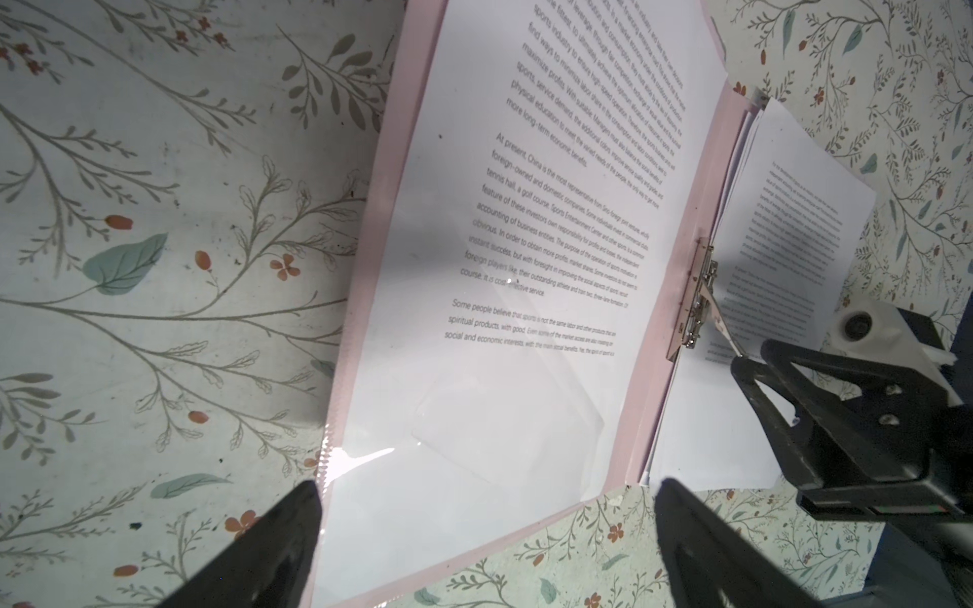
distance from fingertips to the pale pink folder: 23.7 centimetres
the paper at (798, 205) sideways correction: right: 29.3 centimetres
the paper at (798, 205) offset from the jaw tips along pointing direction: 25.6 centimetres
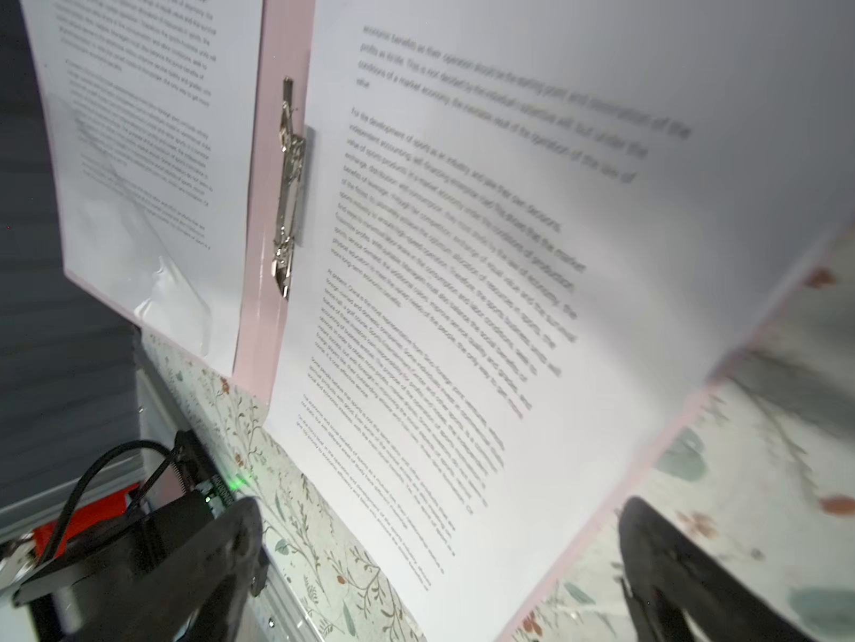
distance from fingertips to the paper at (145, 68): 32.0 centimetres
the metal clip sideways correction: left: 8.0 centimetres
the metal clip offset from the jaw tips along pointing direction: 15.7 centimetres
